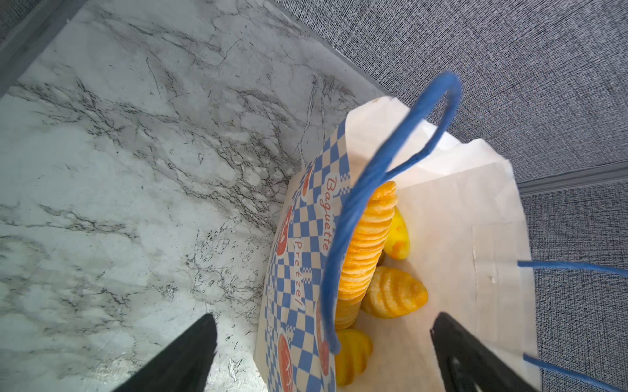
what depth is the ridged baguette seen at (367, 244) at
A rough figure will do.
25 cm or so.

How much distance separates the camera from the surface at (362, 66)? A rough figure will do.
Somewhere near 53 cm.

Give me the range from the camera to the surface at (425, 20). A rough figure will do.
43 cm, roughly.

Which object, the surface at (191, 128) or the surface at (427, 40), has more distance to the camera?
That would be the surface at (427, 40).

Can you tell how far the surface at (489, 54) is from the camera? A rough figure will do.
45 cm or so.

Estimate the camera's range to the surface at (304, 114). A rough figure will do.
Somewhere near 43 cm.

